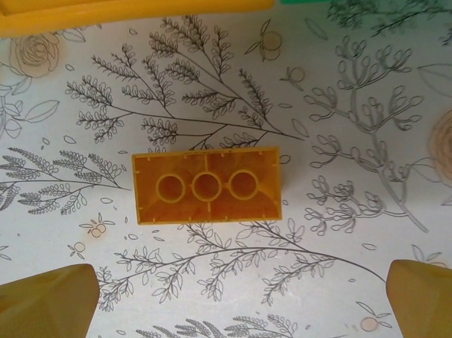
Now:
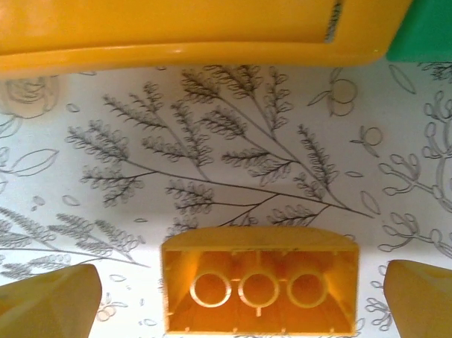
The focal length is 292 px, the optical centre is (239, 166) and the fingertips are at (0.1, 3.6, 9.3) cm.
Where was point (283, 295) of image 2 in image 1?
[226, 191]
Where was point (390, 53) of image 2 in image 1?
out of view
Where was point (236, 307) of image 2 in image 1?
[191, 202]
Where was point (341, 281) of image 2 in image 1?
[268, 176]
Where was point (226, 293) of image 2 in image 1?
[182, 191]
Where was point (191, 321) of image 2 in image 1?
[157, 214]
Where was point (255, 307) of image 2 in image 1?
[205, 201]
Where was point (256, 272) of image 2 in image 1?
[203, 172]
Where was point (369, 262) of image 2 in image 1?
[303, 177]
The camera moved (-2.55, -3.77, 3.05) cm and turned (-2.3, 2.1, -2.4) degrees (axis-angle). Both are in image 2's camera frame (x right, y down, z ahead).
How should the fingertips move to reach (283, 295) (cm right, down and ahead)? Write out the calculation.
Same point in image 1: (226, 191)
Lens distortion: small
Without the rotation = (226, 191) rotated by (2.3, -2.1, 2.4) degrees = (215, 178)
Shift in y = 178 - 295 = -117 px
Pixels from centre = 178 - 166 = 12 px
Depth = (focal length × move down - pixels from centre × move ahead) / shift = (292 × (-3.77) - 12 × 3.05) / (-117) = (-1100.84 - 36.6) / (-117) = -1137.44 / (-117) = 9.7 cm
Right of the camera = (x - centre x) × depth / focal length = (283 - 239) × 9.7 / 292 = 1.5 cm
Down from the camera = (y - centre y) × depth / focal length = (295 - 166) × 9.7 / 292 = 4.3 cm
Offset = (right, down, depth) - fingertips = (1.5, 4.3, 9.7) - (0.1, 3.6, 9.3) = (1.4, 0.7, 0.4) cm
Between the fingers? yes
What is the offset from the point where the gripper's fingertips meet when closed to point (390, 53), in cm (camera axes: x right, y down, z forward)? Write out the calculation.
Same point in image 1: out of view, so can't triangulate
Depth by eye ≈ 7.6 cm
Right of the camera = (x - centre x) × depth / focal length = (390 - 239) × 7.6 / 292 = 3.9 cm
Down from the camera = (y - centre y) × depth / focal length = (53 - 166) × 7.6 / 292 = -2.9 cm
Offset = (right, down, depth) - fingertips = (3.9, -2.9, 7.6) - (0.1, 3.6, 9.3) = (3.8, -6.5, -1.7) cm
Between the fingers? no
